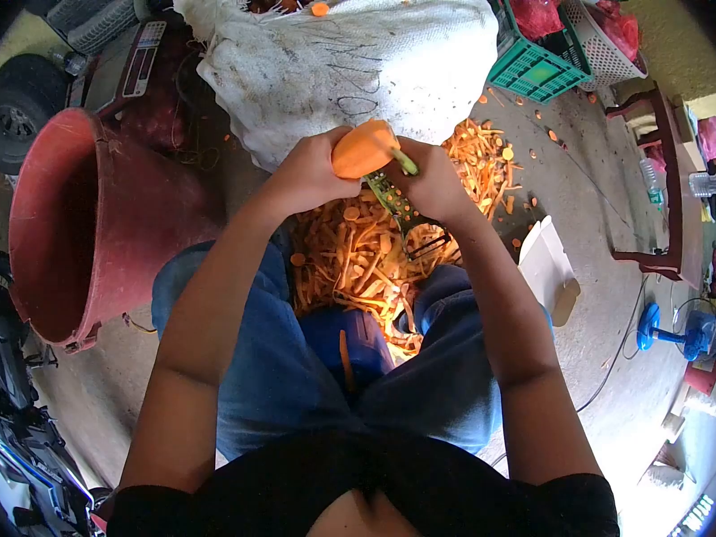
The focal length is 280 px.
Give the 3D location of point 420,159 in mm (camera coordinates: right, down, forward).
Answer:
(61, -107, 252)

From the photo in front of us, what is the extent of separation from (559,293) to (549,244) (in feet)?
0.62

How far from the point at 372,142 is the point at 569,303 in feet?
3.21

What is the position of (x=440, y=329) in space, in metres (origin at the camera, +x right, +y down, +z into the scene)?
(0.130, 0.097, 0.415)

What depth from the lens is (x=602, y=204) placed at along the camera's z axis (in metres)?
0.83

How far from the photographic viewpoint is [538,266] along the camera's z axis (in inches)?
31.38

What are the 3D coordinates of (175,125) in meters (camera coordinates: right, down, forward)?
(-0.574, -0.455, 0.640)

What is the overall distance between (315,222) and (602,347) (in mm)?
1377

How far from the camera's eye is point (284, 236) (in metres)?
0.72

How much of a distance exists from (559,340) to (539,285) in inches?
12.44

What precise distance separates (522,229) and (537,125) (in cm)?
43.9

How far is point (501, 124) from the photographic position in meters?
0.79

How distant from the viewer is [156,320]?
0.28 meters

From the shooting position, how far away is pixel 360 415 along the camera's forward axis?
394 millimetres

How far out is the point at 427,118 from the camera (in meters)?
0.40

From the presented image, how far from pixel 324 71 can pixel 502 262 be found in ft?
1.00

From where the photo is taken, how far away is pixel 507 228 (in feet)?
2.68

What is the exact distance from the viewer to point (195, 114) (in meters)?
0.69
